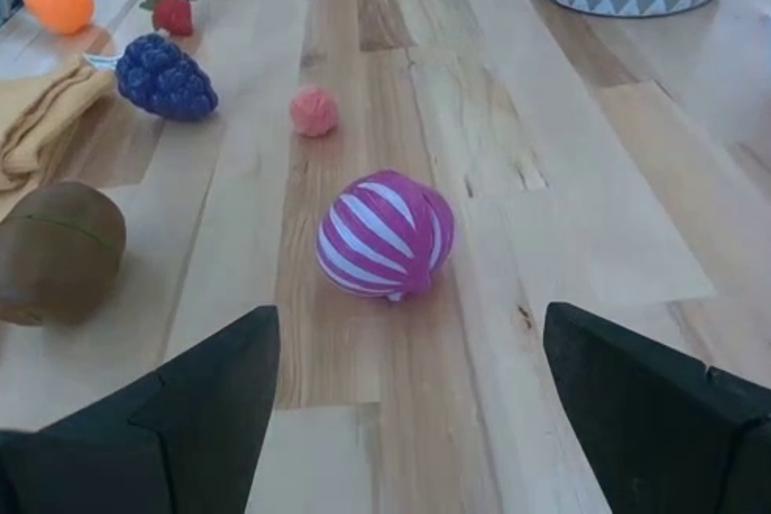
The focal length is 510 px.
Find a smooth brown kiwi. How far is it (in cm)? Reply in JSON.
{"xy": [52, 252], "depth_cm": 20.2}
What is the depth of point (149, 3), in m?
0.419
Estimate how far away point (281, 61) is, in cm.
37.2
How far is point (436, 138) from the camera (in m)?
0.282
